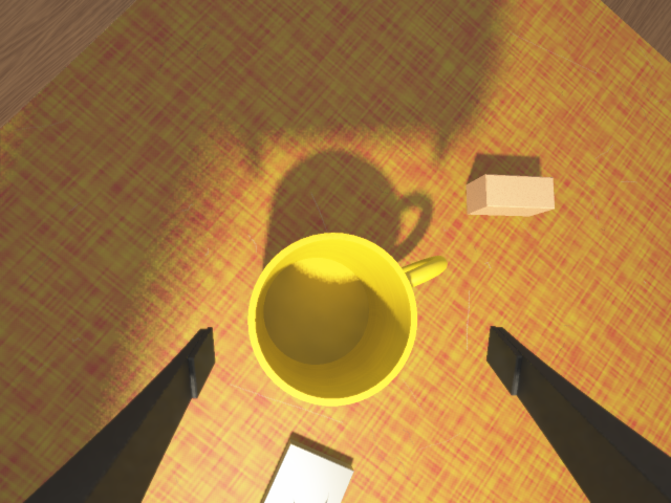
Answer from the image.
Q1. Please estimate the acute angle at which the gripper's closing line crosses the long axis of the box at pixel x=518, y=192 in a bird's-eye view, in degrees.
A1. About 0°

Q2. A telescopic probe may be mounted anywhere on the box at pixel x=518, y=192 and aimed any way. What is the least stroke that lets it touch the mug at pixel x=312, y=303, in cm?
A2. About 6.4 cm

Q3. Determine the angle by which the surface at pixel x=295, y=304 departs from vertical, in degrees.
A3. About 90°

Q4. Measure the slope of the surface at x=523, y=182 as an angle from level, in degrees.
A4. About 0°

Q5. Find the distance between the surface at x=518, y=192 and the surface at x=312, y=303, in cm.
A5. About 17.8 cm

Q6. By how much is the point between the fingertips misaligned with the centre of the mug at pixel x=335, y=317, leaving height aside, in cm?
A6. About 0.7 cm

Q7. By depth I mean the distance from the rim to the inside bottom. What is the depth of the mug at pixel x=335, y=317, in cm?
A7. About 9.1 cm

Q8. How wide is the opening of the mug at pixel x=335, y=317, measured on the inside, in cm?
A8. About 8.5 cm

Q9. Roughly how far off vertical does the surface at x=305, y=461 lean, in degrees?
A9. About 90°

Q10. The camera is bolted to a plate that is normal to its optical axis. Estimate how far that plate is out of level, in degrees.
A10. About 10°

